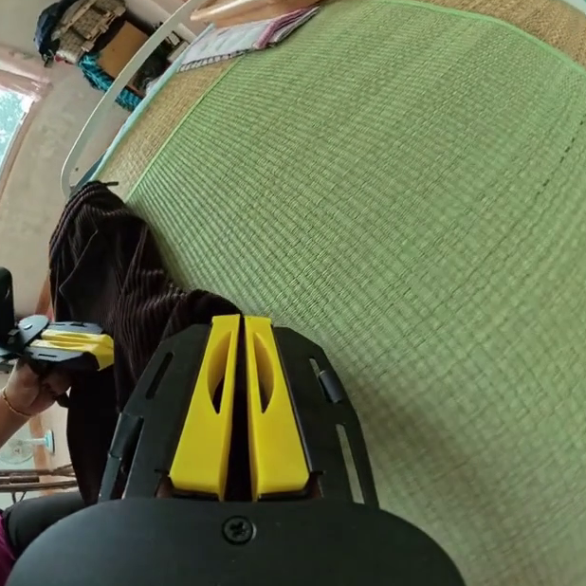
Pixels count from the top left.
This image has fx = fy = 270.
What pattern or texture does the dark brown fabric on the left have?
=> It has a ribbed texture of narrow parallel ridges.
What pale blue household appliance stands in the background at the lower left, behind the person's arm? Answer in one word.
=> Fan
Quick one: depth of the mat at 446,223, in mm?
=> 196
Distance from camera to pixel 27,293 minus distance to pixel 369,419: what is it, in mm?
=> 2640
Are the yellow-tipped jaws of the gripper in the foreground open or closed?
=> They are nearly closed, with only a narrow gap between them.
